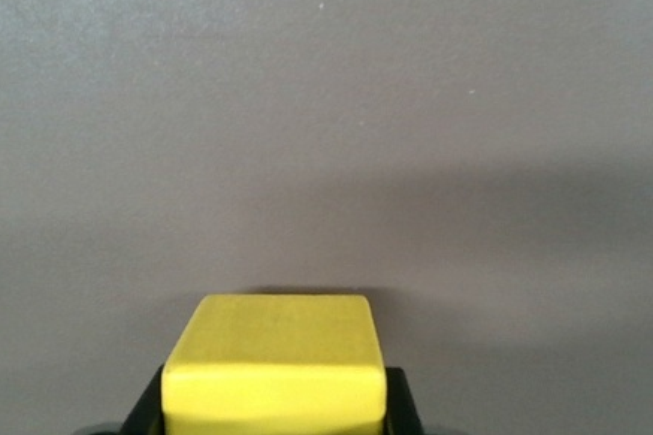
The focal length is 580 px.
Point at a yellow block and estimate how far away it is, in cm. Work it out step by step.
Pixel: (275, 380)
Edges: (165, 420), (381, 420)
Apparent size = 381 − 165 = 216 px
Real size ≈ 5.0 cm
Distance from the camera = focal length × real size ÷ apparent size = 580 × 5.0 ÷ 216 = 13.4 cm
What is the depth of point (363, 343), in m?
0.15
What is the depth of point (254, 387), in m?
0.13
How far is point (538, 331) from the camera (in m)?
0.19
